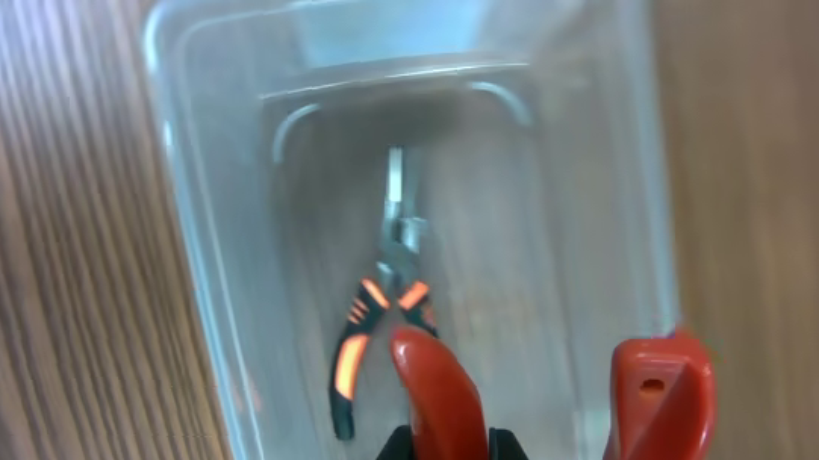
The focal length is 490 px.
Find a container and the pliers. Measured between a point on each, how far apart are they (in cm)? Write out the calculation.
Container: at (512, 77), depth: about 28.3 cm
Pliers: at (401, 227), depth: about 28.3 cm
Offset in the image plane: about 10.8 cm
Depth offset = 28.3 - 28.3 = 0.0 cm
Straight-line distance = sqrt(offset in the image plane^2 + depth offset^2) = sqrt(10.8^2 + 0.0^2) = 10.8 cm
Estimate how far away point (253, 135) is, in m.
0.265
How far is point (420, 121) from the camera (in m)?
0.278
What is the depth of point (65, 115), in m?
0.251
